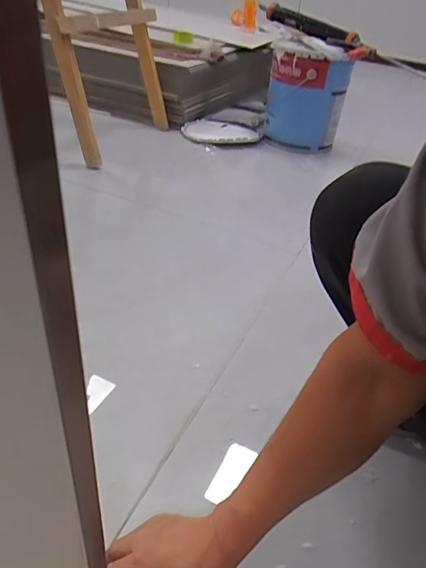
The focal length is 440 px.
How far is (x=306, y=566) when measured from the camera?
498 mm

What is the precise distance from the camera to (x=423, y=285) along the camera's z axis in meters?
0.29

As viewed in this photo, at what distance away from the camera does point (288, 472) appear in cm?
39.1

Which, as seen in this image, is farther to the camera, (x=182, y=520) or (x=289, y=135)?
(x=289, y=135)

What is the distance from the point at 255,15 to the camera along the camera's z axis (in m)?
2.24

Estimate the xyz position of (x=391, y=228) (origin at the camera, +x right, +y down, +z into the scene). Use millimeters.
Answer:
(125, -39, 307)

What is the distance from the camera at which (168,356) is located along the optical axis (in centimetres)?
74.1

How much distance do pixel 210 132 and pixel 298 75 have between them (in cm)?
41.4

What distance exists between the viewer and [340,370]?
0.38 metres

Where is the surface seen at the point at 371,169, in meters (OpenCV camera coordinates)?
(0.162, -0.117, 0.448)

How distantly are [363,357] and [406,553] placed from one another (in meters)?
0.32

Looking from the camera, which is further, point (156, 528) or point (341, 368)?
point (156, 528)

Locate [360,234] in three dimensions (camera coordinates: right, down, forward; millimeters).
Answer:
(121, -40, 358)

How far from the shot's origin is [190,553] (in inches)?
16.07

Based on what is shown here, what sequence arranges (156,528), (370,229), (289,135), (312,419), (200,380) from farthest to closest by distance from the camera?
(289,135) → (200,380) → (156,528) → (312,419) → (370,229)

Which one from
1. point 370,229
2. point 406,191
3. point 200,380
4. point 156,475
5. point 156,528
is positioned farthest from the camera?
point 200,380

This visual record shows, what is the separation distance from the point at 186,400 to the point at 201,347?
13.1cm

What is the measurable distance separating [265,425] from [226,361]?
0.15m

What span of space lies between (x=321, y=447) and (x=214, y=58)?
1887 mm

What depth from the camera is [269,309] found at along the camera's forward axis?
2.856ft

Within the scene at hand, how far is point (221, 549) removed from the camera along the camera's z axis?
409 mm

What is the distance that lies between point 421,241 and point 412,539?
0.43 meters
